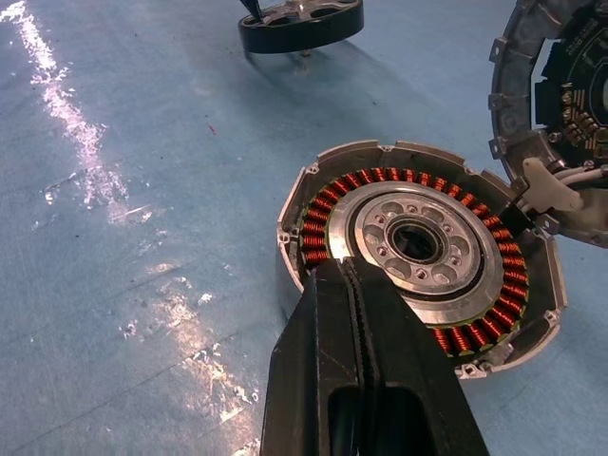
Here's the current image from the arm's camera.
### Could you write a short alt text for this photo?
A black gripper reaches toward an opened electric motor with copper windings on a blue surface.

### Need to know the nearer one: pixel 127,260 or pixel 133,114. Use a full sentence.
Between pixel 127,260 and pixel 133,114, the one closer to the camera is pixel 127,260.

### the motor housing @ 418,243 or pixel 314,139 nearer to camera
Use a full sentence.
In the depth comparison of the motor housing @ 418,243 and pixel 314,139, the closer one is the motor housing @ 418,243.

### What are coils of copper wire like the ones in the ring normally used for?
Creating a magnetic field

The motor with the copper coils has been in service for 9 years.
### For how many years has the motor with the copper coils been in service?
9 years

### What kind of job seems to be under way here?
Taking apart or assembling a motor

